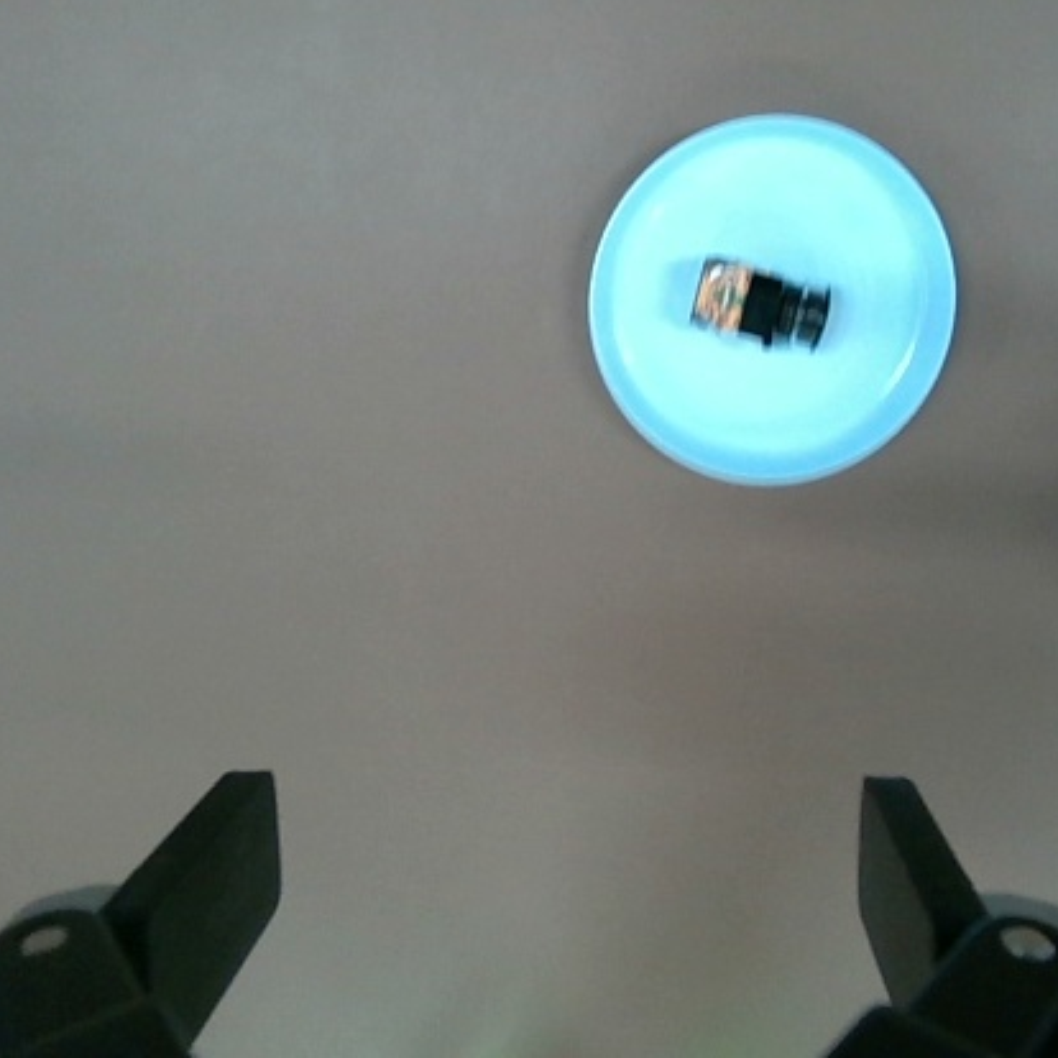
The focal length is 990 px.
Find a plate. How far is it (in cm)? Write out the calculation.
Position in the image: (880, 397)
Edges: (589, 300), (957, 300)
Span in pixels = 957 - 589 = 368 px
True span ~ 18.7 cm
Distance = focal length * true span / span in pixels = 990 * 18.7 / 368 = 50.3 cm
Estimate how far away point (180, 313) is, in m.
0.543
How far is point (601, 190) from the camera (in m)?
0.515
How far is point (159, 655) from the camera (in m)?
0.597
